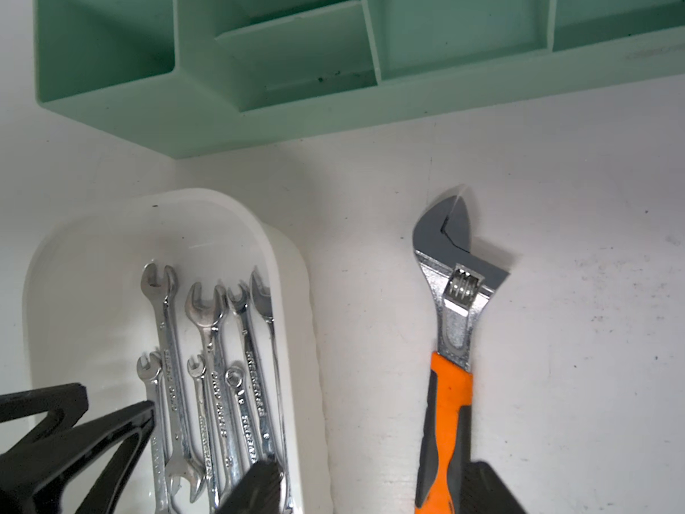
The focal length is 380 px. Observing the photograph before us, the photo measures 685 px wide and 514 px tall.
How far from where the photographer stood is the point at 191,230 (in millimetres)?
258

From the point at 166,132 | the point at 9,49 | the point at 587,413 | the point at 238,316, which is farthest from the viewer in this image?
the point at 9,49

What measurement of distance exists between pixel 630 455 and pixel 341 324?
0.165 metres

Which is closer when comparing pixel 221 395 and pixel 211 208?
pixel 211 208

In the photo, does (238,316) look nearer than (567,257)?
No

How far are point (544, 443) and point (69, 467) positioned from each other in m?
0.215

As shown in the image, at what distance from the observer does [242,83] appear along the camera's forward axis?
219 millimetres

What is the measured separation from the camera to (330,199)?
23.9cm

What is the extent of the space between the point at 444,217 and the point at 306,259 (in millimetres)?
88

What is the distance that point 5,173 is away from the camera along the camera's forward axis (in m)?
0.321

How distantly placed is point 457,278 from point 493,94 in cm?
9.3

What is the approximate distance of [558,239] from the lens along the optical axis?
0.658 feet

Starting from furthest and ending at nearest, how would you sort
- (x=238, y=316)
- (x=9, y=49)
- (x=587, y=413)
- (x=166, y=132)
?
1. (x=9, y=49)
2. (x=238, y=316)
3. (x=166, y=132)
4. (x=587, y=413)

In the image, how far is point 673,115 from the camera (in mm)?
187

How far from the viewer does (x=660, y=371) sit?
18.4 centimetres

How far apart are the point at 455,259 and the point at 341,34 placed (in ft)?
0.406

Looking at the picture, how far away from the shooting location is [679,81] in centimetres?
18.7

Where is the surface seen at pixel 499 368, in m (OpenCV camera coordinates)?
(0.087, 0.058, 0.206)

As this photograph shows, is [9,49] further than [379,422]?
Yes

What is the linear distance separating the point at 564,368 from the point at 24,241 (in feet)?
1.281

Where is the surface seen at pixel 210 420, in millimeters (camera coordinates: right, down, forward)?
(-86, 101, 256)

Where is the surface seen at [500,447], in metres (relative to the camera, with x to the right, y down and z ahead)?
(0.088, 0.098, 0.204)

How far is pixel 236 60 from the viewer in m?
0.214
